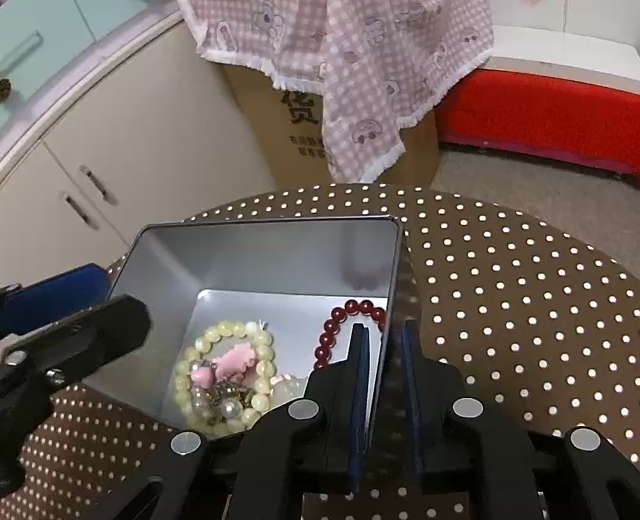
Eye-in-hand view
The photo places the spot at pixel column 69, row 311 at a depth of 5.5 inches.
The camera sees the spot at pixel column 149, row 86 at a depth of 30.4 inches.
The spot at pixel column 617, row 196 sits 36.9 inches from the camera.
Between the spot at pixel column 511, row 493 and the spot at pixel column 601, row 281, the one lying at greater depth is the spot at pixel column 601, row 281.
